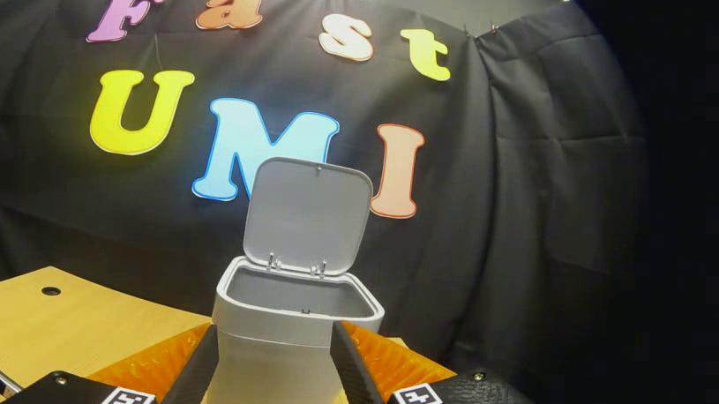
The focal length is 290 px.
(1) Estimate how far from the lens the bin located at [288, 348] is.
Solution: 246 millimeters
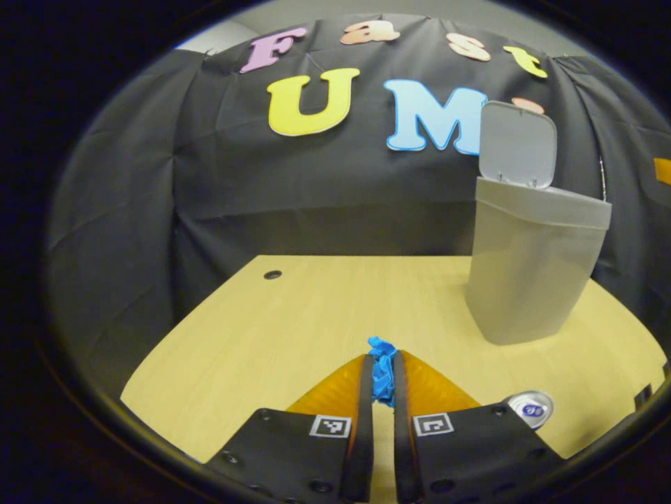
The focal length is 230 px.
(2) Estimate how far from the lens the point at [392, 145] is.
Solution: 629 millimeters
